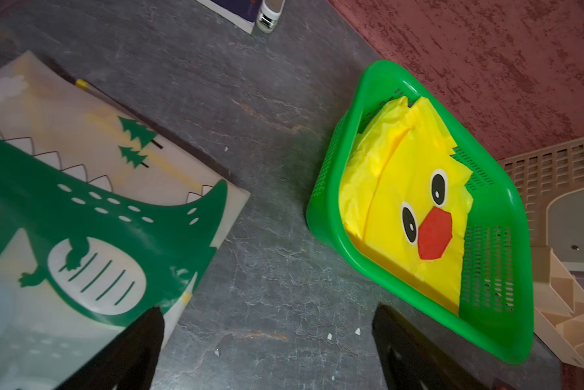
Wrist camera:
- Project the fingertip-to-green basket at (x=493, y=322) vector onto the approach axis: how long is it?
- 0.146 m
- Based on this wrist cam shot, is the green basket left of where the TCP is now?
- No
- What up/down adjustment of the end effector, in its own frame, centers it on the green basket?
- 0.220 m down
